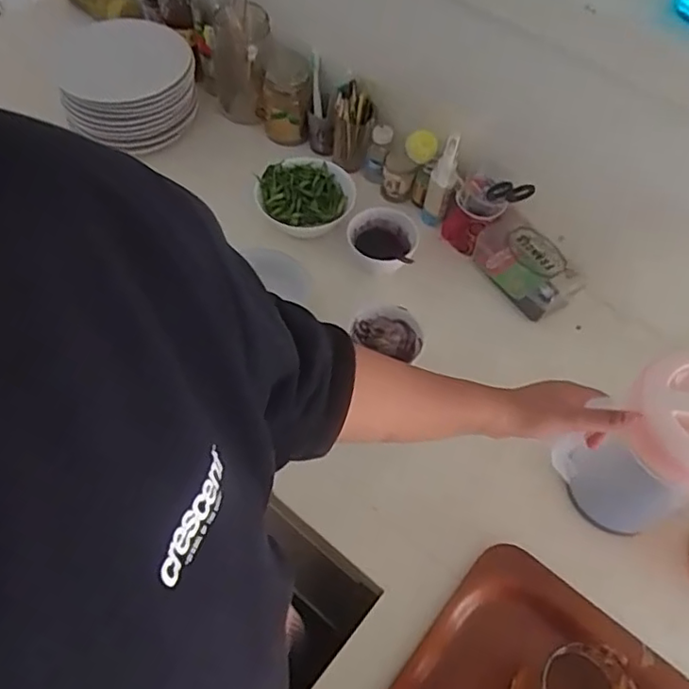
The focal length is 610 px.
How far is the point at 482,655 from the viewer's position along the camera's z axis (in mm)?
635

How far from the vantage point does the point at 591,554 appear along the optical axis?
69.2 centimetres

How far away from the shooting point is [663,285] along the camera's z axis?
0.806 metres

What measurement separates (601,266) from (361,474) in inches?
17.41

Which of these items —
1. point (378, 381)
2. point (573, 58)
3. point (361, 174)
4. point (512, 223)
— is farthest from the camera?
point (361, 174)

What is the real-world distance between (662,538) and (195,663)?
673 mm

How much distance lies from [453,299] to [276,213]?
29.8 cm

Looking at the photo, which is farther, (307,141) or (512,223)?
(307,141)

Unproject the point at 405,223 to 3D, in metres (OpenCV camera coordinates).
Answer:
(0.087, -0.174, 0.878)

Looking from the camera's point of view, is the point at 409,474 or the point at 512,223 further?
the point at 512,223

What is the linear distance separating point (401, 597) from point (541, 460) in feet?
0.750

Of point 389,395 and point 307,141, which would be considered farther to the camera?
point 307,141

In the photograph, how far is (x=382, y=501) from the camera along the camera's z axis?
718mm

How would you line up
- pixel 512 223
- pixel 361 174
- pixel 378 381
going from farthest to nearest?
pixel 361 174 > pixel 512 223 > pixel 378 381

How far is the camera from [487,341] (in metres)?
0.923

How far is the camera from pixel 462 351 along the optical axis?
36.80 inches

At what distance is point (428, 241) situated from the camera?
3.097 feet

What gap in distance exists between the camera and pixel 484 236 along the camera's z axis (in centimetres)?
89.4

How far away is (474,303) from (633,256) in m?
0.227

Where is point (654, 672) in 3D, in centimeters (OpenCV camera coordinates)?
(32.0, 33.8, 63.0)

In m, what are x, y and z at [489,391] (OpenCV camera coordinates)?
(0.134, 0.043, 0.566)

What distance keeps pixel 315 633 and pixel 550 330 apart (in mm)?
526

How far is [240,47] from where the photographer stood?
945 millimetres
